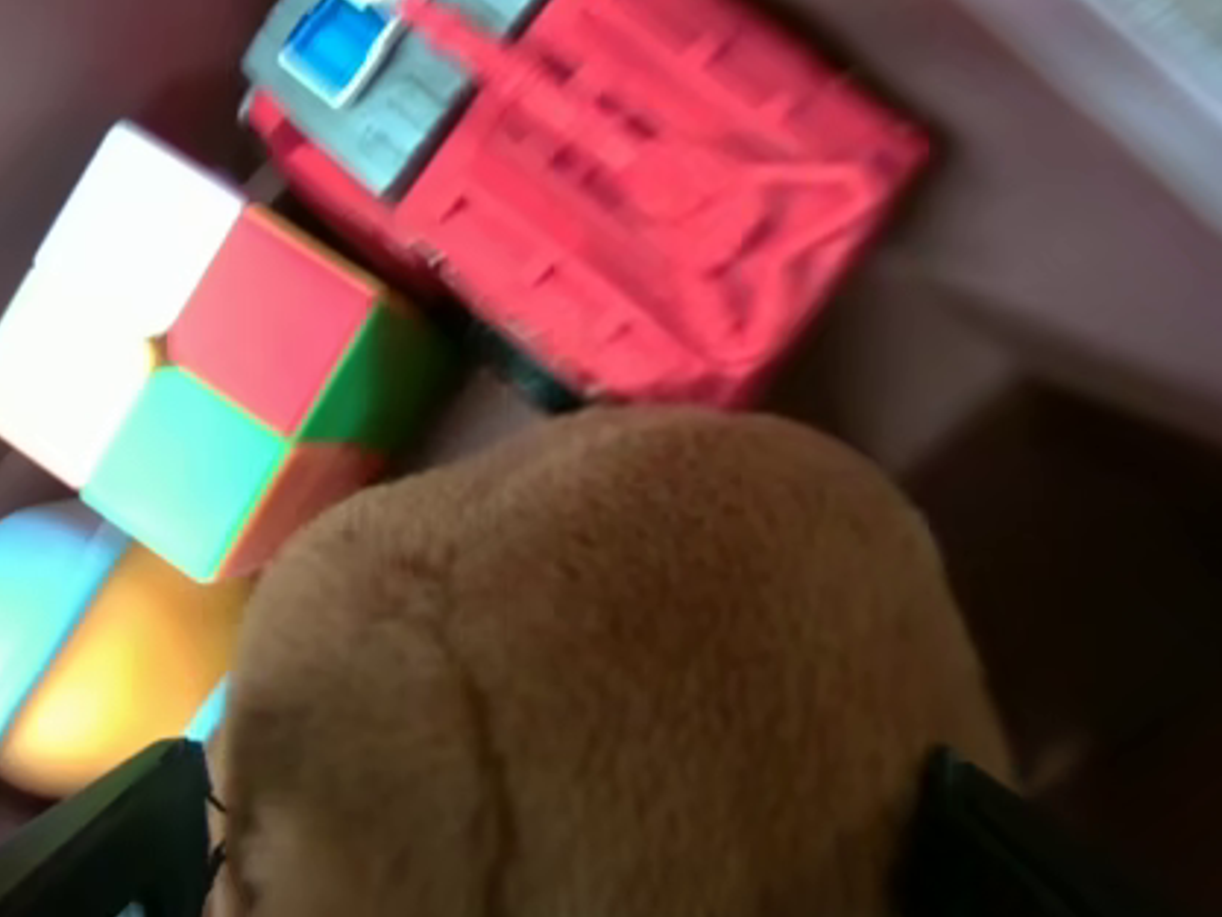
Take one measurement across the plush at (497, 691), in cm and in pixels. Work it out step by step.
Real size ≈ 7.7 cm
Edge pixels: (230, 691), (986, 691)
Size in the image = 986 - 230 = 756 px
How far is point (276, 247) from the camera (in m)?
0.14
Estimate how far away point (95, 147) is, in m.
0.15
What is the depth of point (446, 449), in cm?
18.3
